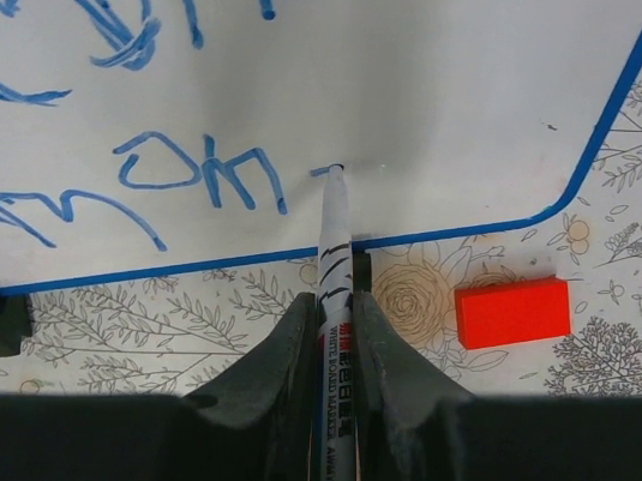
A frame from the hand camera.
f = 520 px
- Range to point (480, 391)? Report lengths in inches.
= 9.8
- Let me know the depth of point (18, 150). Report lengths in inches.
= 6.2
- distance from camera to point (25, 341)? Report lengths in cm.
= 23.9
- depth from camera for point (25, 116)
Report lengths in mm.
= 147
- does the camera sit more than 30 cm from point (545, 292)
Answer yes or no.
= No.
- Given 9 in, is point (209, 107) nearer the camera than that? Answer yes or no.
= Yes.
